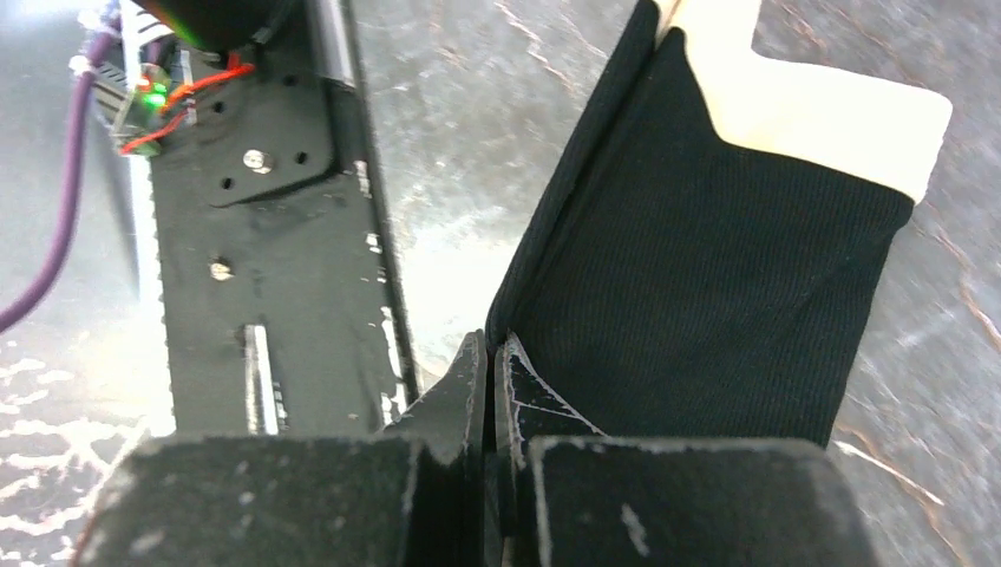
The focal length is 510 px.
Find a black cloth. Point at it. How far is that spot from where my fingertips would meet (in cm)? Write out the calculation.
Where the fingertips would meet: pixel (492, 342), depth ≈ 15.0 cm
Black cloth: pixel (682, 300), depth ≈ 17.5 cm
Ahead = object depth − fingertip depth = 17.5 − 15.0 = 2.5 cm
Right of the fingertips ≈ 6.5 cm
Down from the fingertips ≈ -1.1 cm
Straight-line distance = √(ahead² + right² + down²) = √(2.5² + 6.5² + (-1.1)²) = 7.1 cm
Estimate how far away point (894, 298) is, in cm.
17.7
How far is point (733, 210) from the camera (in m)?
0.176
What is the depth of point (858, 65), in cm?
18.9
